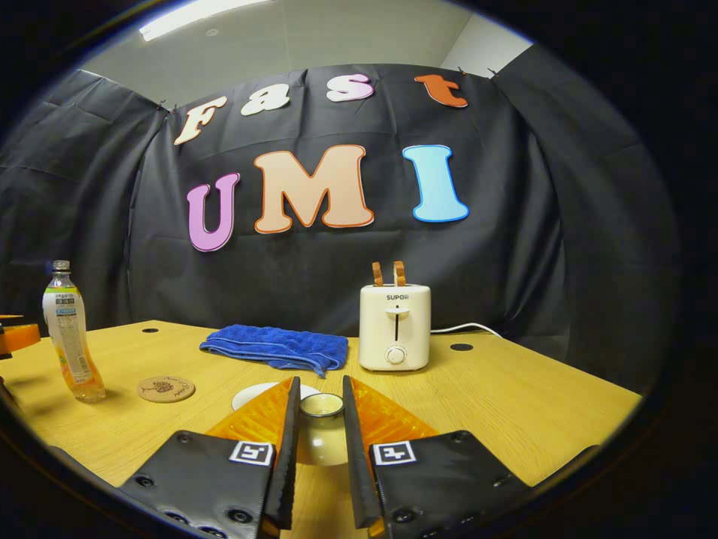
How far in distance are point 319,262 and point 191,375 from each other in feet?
1.68

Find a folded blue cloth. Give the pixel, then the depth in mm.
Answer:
[276,348], 451 mm

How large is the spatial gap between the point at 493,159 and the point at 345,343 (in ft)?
2.62

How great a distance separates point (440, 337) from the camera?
64.2 cm

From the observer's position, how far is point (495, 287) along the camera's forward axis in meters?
0.65

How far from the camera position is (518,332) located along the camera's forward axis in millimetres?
626

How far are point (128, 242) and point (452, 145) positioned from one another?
1378 mm

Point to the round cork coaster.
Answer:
[166, 388]

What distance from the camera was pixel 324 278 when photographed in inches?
28.96

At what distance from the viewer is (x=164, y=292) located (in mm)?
734

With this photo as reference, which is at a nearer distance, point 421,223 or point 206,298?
point 421,223

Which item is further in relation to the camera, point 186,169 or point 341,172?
point 186,169

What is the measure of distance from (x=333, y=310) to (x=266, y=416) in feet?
2.16

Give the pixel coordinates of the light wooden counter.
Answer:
[519, 404]

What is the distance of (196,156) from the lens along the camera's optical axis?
777 mm

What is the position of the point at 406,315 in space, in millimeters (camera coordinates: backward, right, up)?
(-397, 82, -88)

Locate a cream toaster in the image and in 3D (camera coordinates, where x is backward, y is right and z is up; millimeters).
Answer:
(395, 327), at (-400, 65, -112)

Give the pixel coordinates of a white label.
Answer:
(69, 338)

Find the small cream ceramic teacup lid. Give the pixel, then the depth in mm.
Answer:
(322, 433), 100 mm

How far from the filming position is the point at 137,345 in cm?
38.6

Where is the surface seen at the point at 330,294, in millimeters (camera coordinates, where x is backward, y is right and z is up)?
(-740, -89, -89)

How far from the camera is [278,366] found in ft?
1.33

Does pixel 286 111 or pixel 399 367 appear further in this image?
pixel 286 111
